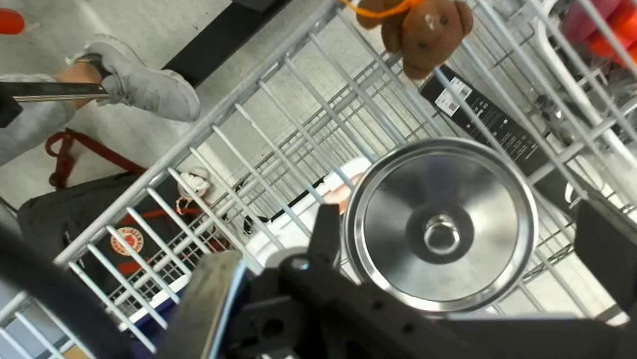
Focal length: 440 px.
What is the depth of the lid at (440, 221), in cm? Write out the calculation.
Physical size: about 10.2 cm
Edge pixels: (358, 182), (525, 263)
Size in pixels = sqrt((525 - 358)^2 + (263 - 182)^2) = 186 px
Depth = focal length * physical size / size in pixels = 440 * 10.2 / 186 = 24.1 cm
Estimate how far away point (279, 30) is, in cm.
93.3
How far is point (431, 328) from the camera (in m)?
0.08
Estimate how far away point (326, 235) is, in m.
0.13
